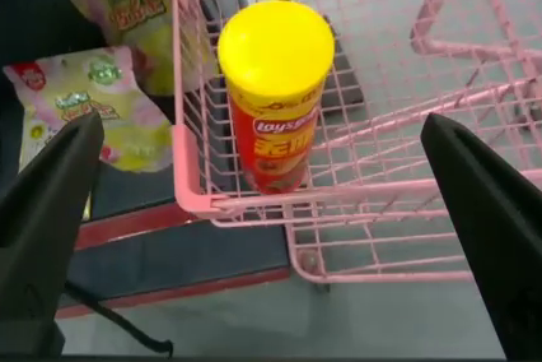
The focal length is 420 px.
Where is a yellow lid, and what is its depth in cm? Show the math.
Pixel: (276, 38)
Edge pixels: (218, 49), (333, 49)
Apparent size = 333 - 218 = 115 px
Physical size ≈ 6.7 cm
Distance = focal length * physical size / apparent size = 420 * 6.7 / 115 = 24.5 cm
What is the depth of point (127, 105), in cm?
47.2
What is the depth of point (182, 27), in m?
0.421
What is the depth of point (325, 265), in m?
0.895
